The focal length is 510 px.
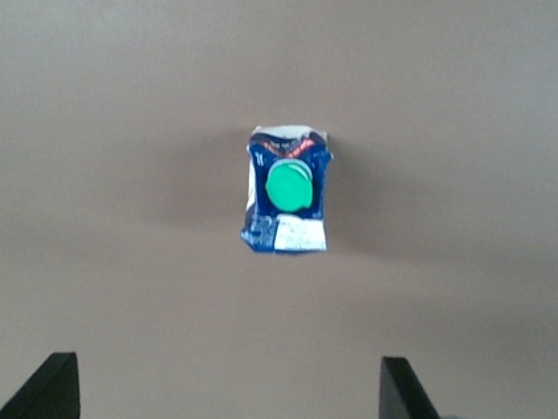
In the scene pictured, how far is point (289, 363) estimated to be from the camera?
597 mm

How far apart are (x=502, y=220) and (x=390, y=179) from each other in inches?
4.98

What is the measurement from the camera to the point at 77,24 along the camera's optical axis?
52.5cm

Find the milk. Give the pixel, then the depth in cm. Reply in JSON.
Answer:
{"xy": [289, 208], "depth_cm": 35.7}

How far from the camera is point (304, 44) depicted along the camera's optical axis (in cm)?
51.6

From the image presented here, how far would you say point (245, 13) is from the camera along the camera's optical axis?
512mm

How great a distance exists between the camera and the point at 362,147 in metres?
0.536

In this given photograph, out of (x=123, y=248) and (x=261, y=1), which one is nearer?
(x=261, y=1)

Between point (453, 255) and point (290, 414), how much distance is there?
0.263 meters

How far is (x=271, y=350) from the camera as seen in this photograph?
594 mm

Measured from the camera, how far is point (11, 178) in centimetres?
56.7

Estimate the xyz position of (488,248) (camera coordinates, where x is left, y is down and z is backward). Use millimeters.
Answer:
(-223, 41, -552)

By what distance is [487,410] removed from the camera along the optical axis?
1.950ft

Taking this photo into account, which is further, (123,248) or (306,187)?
(123,248)

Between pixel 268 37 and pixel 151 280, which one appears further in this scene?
pixel 151 280

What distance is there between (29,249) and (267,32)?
1.193 feet

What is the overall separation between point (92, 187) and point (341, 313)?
310mm

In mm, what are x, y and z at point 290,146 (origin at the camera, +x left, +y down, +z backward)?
(-9, -50, -404)
